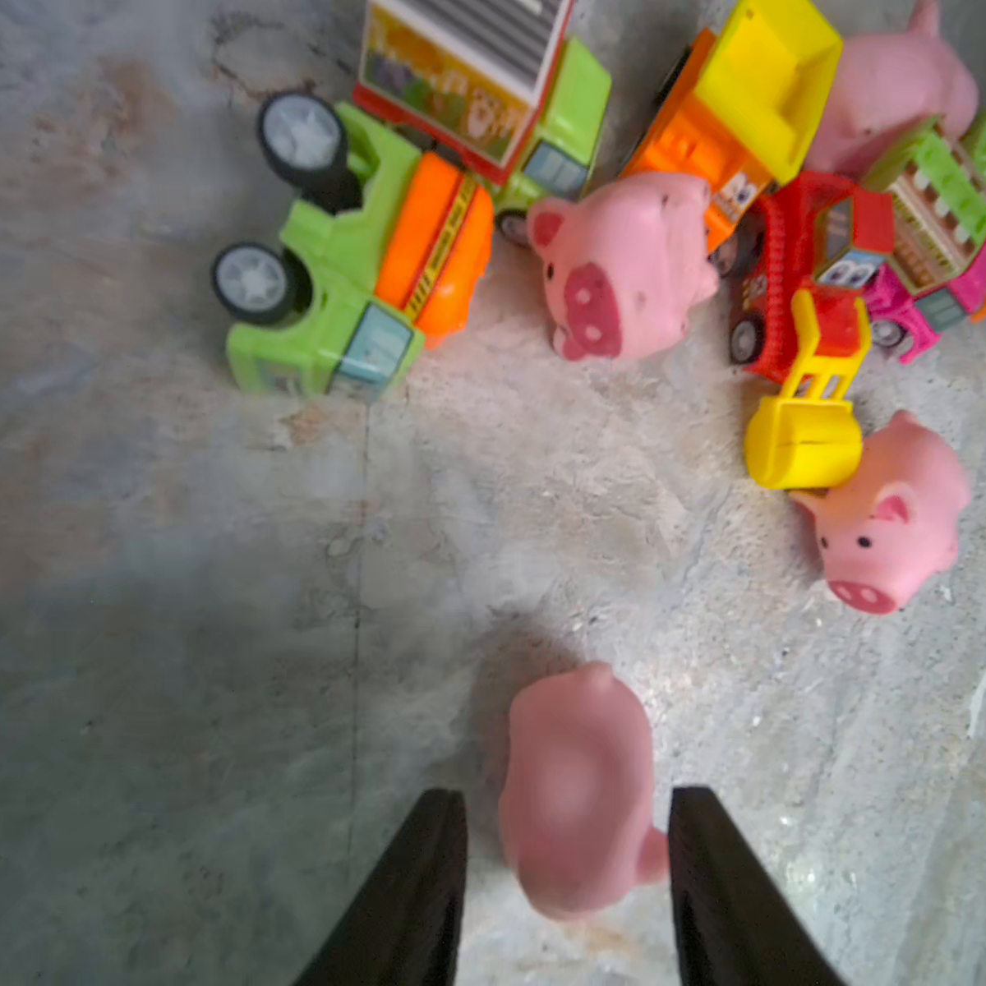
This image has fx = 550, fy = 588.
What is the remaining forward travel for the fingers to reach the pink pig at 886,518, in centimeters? Around 5.3 cm forward.
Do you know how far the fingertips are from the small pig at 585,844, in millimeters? The small pig at 585,844 is 12 mm away.
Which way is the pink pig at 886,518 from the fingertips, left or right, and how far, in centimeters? Best guess: 7.5 cm to the right.
